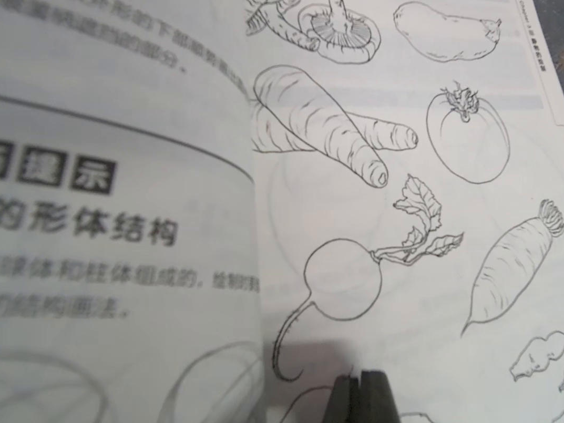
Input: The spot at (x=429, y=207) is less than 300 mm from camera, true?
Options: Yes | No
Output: Yes
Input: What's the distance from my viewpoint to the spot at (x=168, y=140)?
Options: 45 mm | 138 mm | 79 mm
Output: 79 mm
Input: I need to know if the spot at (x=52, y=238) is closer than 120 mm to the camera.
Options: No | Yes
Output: Yes
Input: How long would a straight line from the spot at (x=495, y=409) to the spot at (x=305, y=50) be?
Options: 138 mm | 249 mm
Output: 138 mm
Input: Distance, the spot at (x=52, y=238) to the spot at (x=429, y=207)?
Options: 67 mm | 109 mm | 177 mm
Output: 109 mm
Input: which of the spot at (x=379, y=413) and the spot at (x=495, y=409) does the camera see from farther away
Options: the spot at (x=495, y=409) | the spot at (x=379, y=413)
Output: the spot at (x=495, y=409)
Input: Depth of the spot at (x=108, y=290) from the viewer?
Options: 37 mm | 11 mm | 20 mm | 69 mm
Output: 69 mm
